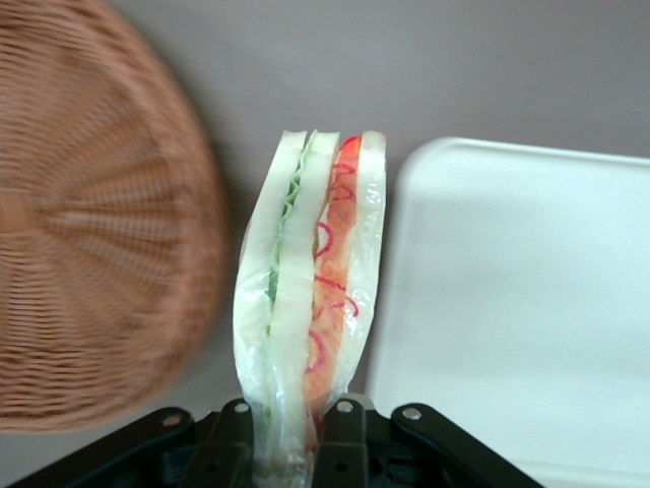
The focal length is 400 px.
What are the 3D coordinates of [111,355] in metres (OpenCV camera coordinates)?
(-0.158, 0.077, 0.285)

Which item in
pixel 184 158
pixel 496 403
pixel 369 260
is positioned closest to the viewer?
pixel 369 260

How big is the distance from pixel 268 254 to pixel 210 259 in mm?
100

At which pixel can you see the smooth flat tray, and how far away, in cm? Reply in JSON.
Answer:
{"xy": [528, 305], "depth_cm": 28.4}

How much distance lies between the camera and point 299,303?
0.405 feet

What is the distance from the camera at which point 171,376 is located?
24.5 centimetres

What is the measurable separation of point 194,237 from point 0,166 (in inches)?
5.70

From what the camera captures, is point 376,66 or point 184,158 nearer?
point 184,158

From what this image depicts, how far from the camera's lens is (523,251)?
27.3 cm

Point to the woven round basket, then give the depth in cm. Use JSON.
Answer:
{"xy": [91, 234], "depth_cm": 26.4}

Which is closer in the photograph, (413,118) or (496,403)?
(413,118)

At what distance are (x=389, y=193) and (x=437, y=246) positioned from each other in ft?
0.165

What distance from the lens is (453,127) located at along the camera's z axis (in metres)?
0.251

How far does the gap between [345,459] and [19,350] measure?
0.313m

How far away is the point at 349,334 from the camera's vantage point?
123mm

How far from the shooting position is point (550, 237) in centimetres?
26.9

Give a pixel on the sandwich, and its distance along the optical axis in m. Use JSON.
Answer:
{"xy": [310, 305], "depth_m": 0.124}

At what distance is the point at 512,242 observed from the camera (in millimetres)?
271

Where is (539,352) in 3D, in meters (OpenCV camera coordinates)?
(0.160, 0.077, 0.295)

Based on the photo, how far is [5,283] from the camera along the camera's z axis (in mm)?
277
